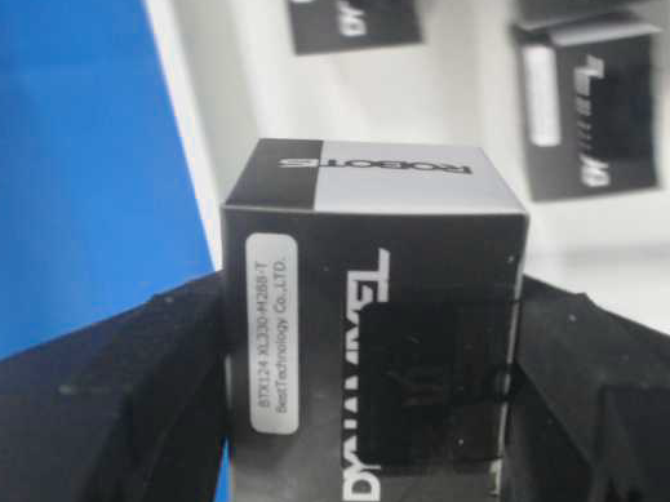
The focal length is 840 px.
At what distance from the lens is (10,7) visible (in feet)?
1.16

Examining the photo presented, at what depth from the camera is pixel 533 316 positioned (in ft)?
0.41

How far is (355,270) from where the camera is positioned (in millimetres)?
122

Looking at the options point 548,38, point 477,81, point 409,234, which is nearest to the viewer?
point 409,234

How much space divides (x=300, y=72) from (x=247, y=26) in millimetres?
29

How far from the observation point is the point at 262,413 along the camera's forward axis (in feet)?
0.43

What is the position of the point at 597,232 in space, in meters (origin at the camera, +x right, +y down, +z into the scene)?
(0.113, -0.008, 0.362)

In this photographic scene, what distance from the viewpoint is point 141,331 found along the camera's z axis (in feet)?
0.38

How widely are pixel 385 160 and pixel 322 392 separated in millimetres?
41

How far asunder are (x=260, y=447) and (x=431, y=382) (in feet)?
0.10

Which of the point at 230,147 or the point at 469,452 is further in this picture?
the point at 230,147

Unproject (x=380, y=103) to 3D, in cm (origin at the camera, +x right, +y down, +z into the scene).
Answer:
(1.9, -6.2, 35.5)

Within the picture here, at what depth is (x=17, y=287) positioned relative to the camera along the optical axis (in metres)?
0.41

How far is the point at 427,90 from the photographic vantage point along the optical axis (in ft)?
1.15

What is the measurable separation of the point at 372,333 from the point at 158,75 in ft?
0.86

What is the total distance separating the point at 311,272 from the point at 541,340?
0.115 ft

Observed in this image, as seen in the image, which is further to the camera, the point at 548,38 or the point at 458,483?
the point at 548,38

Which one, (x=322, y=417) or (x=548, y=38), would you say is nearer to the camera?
(x=322, y=417)

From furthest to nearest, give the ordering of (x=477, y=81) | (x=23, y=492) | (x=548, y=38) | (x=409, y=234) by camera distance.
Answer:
(x=477, y=81) > (x=548, y=38) > (x=409, y=234) > (x=23, y=492)

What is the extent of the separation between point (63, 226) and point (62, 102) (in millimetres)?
59

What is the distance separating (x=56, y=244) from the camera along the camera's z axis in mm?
395

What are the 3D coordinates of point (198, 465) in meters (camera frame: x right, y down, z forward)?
(-0.021, 0.033, 0.130)

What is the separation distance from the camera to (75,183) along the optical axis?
382 millimetres
